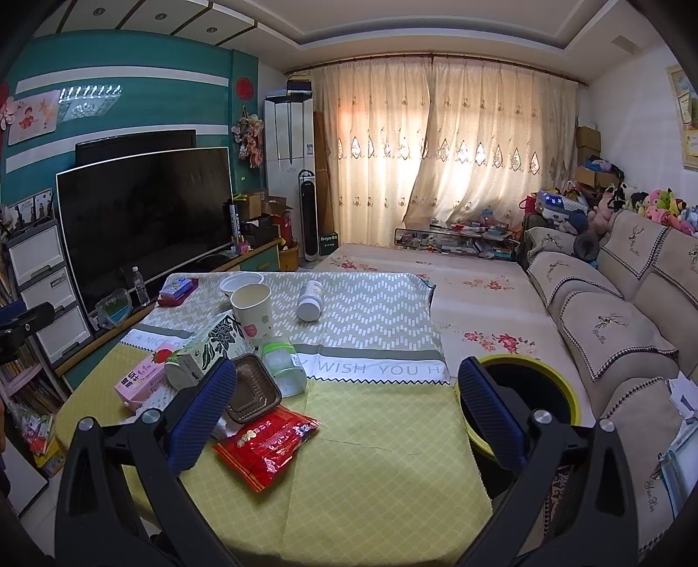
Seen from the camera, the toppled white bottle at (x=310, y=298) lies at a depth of 0.5 m.
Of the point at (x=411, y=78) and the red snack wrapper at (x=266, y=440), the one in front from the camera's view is the red snack wrapper at (x=266, y=440).
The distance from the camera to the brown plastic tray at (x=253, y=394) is 0.3 m.
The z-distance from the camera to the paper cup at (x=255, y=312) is 0.4 m.
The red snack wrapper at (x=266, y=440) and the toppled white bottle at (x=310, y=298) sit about 0.3 m from each other.
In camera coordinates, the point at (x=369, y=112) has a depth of 2.5 m.
